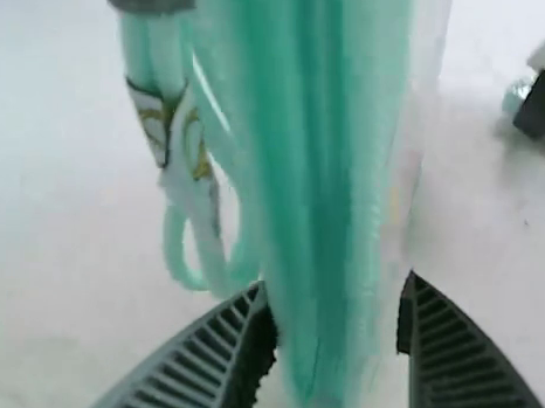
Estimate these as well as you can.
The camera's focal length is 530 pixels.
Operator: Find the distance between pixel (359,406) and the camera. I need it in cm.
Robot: 18.4
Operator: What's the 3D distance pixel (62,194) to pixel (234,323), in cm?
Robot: 17.9
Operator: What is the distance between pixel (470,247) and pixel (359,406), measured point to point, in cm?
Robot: 8.6
